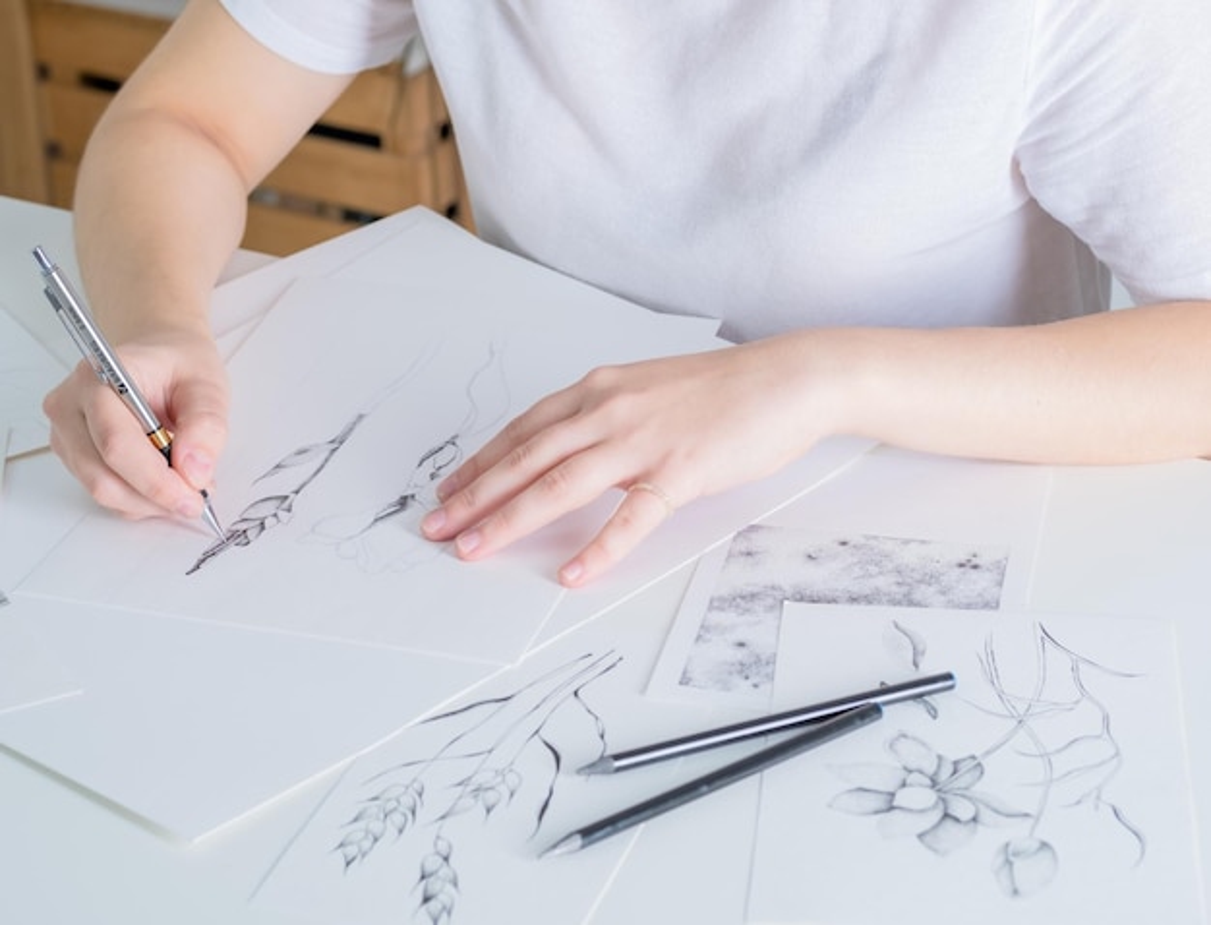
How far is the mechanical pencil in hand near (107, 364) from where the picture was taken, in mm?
about 1135 mm
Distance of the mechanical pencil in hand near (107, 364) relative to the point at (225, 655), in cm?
about 16.4 cm
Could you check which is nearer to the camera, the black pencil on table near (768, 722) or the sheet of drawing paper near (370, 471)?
the black pencil on table
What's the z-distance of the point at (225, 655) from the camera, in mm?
about 1044 mm
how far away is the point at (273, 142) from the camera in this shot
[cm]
about 143.0 cm
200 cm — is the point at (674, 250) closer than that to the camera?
yes
